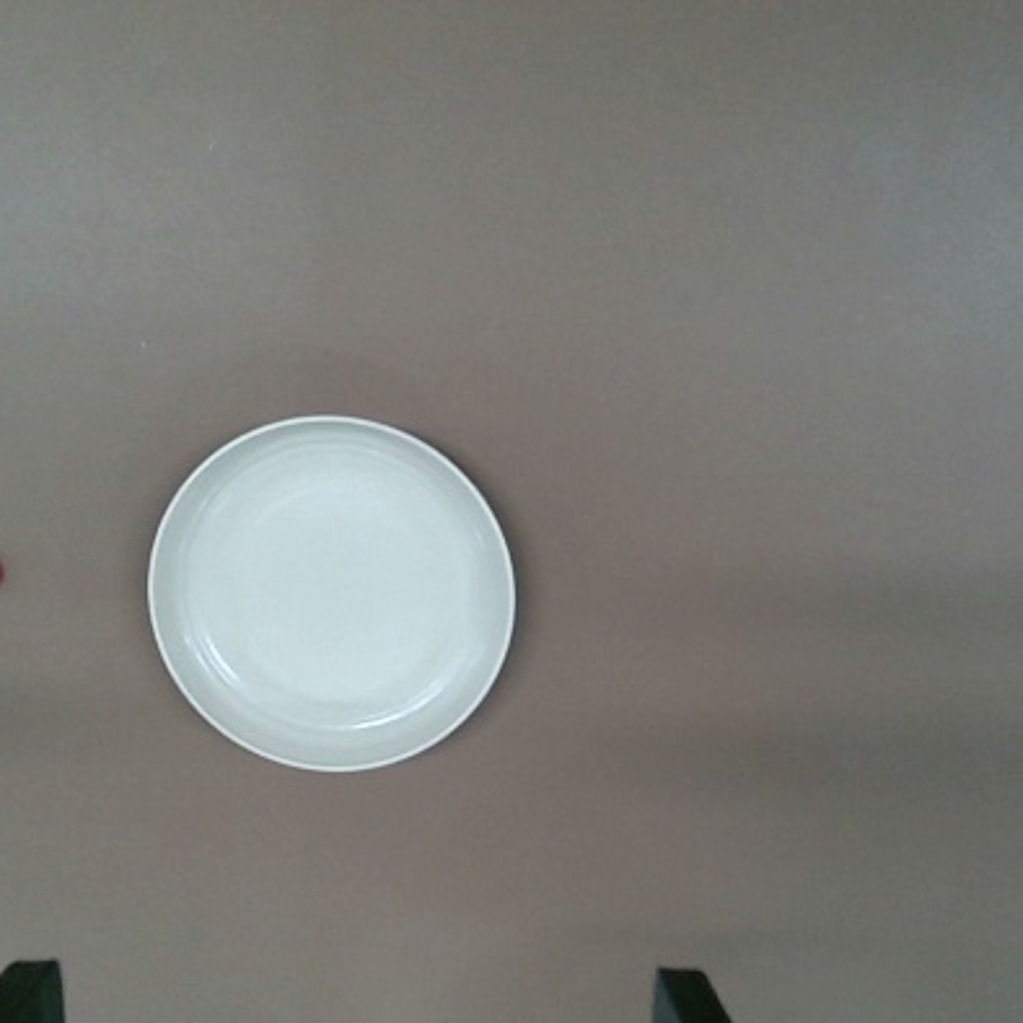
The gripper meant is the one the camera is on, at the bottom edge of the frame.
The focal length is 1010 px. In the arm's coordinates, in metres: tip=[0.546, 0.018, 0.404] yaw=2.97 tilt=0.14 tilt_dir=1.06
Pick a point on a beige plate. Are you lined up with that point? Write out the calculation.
Beige plate: pixel (332, 594)
Spot straight below the gripper: (439, 556)
Offset right in the picture ≈ -0.060 m
Offset up in the picture ≈ -0.022 m
Picture right, in the arm's axes = (cos(yaw), sin(yaw)) = (cos(2.97), sin(2.97)) = (-0.985, 0.171)
Picture up, in the arm's axes = (-sin(yaw), cos(yaw)) = (-0.171, -0.985)
Move = offset right × picture right + offset up × picture up = -0.060 × (-0.985, 0.171) + (-0.022) × (-0.171, -0.985) = (0.063, 0.011) m
Goal = tip + move = (0.546, 0.018) + (0.063, 0.011) = (0.609, 0.029) m
Distance to move = √(0.063² + 0.011²) = 0.064 m
Lined up (within 0.02 m)? 0.064 ≥ 0.02, so no
